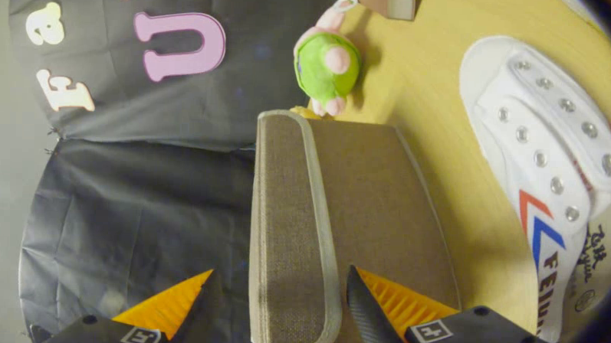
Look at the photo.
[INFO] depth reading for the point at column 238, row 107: 96.4 centimeters.
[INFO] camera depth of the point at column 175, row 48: 70.2 centimeters.
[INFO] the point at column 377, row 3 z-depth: 26.3 centimeters.
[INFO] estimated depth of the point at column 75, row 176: 82.6 centimeters.
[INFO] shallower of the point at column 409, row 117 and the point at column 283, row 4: The point at column 409, row 117.
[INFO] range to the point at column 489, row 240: 18.5 centimeters.
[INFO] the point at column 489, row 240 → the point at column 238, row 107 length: 97.1 centimeters.
